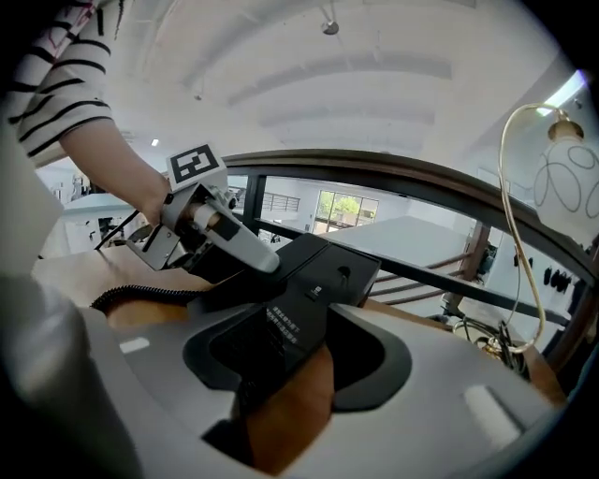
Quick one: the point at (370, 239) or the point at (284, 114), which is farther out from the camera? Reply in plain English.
Farther: the point at (284, 114)
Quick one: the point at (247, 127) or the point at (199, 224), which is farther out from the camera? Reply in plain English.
Farther: the point at (247, 127)
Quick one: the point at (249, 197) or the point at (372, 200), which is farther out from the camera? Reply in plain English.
Farther: the point at (372, 200)
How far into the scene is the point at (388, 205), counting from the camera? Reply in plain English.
About 5.47 meters.
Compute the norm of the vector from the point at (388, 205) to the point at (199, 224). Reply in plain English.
Around 6.88 meters, point to point.
